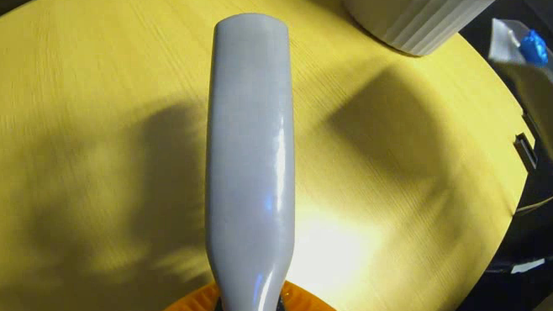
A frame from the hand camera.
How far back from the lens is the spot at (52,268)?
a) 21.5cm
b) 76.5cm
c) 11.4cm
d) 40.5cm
c) 11.4cm
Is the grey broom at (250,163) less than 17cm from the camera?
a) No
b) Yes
b) Yes
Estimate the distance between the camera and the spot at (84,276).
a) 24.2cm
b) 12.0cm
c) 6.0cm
b) 12.0cm
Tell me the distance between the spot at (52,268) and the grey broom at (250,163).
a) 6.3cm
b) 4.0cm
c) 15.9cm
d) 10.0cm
c) 15.9cm
